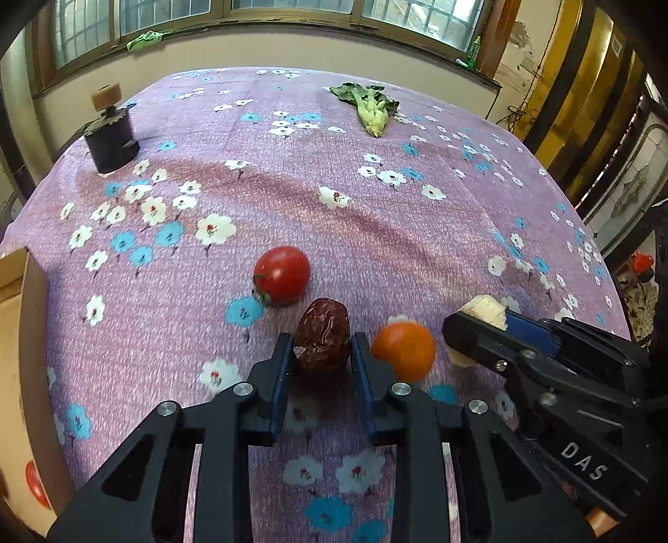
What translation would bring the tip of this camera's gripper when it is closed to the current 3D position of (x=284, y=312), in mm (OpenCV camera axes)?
(-20, -14, 9)

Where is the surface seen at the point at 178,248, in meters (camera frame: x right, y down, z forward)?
(-0.095, -0.017, 0.151)

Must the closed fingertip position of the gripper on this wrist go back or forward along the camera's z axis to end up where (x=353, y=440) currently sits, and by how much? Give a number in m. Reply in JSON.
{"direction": "back", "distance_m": 0.024}

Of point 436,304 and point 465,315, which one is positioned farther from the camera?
point 436,304

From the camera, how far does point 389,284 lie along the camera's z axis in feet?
0.519

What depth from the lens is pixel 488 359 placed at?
0.089 meters

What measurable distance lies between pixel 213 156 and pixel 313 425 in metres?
0.228

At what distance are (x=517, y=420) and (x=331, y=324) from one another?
0.489ft

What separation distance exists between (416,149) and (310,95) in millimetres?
195

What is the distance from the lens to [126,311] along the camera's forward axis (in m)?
0.122

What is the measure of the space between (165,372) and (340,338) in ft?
0.305

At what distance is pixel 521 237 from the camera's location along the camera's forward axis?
0.219 meters

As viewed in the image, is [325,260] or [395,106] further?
[395,106]

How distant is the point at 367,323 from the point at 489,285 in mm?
96

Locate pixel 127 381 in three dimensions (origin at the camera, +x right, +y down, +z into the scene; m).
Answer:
(-0.105, 0.058, 0.101)

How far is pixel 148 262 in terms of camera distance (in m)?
0.142

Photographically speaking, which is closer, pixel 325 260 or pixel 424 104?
pixel 325 260

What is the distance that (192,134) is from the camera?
0.232 m

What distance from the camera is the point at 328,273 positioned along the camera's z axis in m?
0.155

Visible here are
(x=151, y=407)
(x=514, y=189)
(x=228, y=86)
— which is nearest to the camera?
(x=151, y=407)

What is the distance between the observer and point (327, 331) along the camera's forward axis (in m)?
0.113

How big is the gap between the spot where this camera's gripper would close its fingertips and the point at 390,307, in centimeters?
4.8

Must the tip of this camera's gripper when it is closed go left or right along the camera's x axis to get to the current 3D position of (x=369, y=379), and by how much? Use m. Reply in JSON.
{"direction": "right", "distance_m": 0.017}

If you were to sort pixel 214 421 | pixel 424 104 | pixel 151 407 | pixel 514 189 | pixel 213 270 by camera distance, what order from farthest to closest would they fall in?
pixel 424 104, pixel 514 189, pixel 213 270, pixel 151 407, pixel 214 421

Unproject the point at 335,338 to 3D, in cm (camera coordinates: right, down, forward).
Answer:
(0.6, 2.9, 11.3)

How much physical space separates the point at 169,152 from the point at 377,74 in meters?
1.125

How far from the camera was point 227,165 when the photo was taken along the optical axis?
18.0 centimetres
